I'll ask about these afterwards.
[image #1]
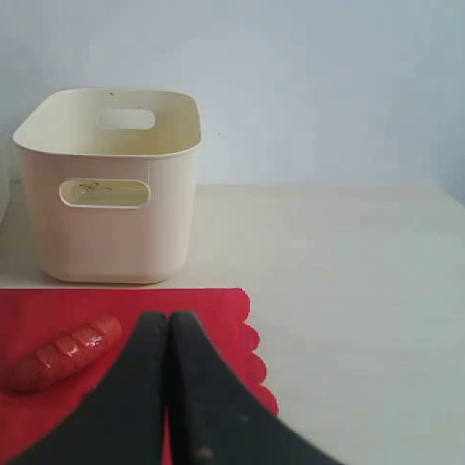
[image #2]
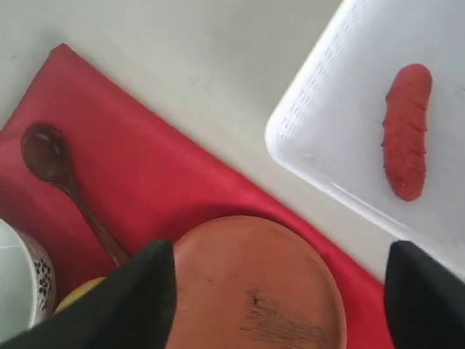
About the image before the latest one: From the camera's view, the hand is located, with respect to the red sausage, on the right.
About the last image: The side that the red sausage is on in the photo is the right.
